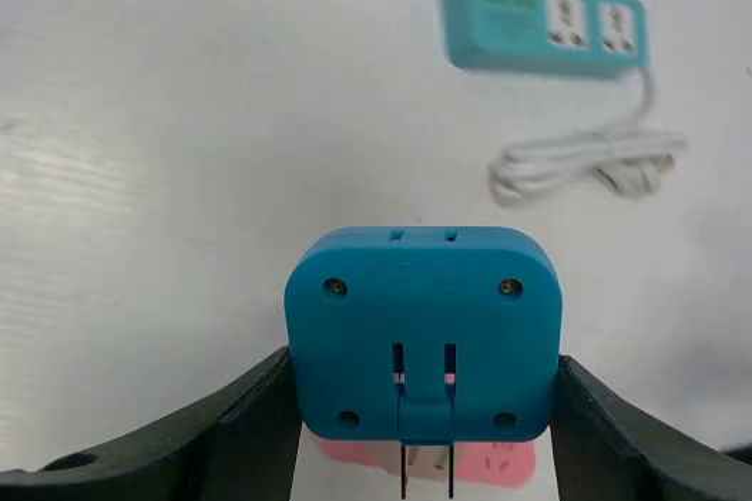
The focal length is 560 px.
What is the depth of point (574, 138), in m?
0.415
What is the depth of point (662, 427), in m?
0.094
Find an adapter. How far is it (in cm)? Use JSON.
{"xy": [507, 23], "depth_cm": 34.0}
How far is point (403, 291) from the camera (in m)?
0.126
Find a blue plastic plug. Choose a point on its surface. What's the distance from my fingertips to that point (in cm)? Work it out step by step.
Where the fingertips would meet: pixel (431, 364), depth ≈ 14.9 cm
Blue plastic plug: pixel (425, 329), depth ≈ 12.9 cm
Ahead = object depth - fingertip depth = 12.9 - 14.9 = -2.0 cm
Right of the fingertips ≈ -0.1 cm
Down from the fingertips ≈ -1.0 cm
Straight-line distance = √(ahead² + right² + down²) = √((-2.0)² + (-0.1)² + (-1.0)²) = 2.2 cm
